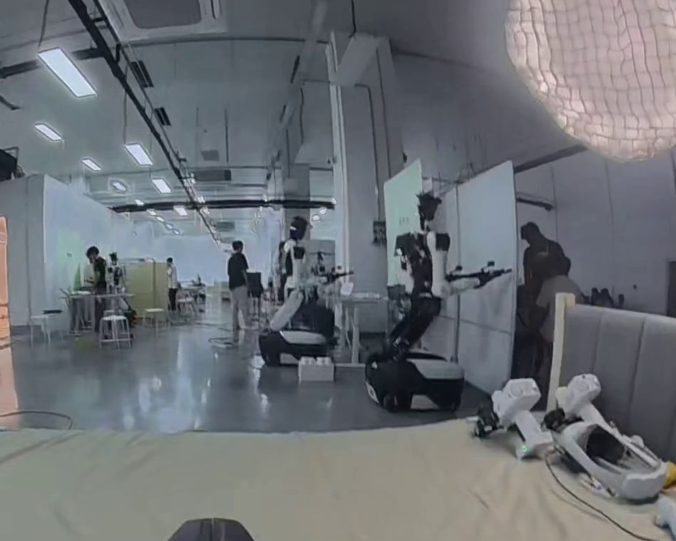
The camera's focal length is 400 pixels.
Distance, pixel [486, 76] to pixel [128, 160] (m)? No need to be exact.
I'd say 7.03m.
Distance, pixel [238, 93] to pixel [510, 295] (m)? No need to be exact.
I'd say 6.23m.
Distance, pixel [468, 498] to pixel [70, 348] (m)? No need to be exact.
I'd say 5.38m.
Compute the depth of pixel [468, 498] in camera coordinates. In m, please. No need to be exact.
Around 0.67m.
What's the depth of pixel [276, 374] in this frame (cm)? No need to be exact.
Somewhere near 375cm.
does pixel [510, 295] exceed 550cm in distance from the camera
no
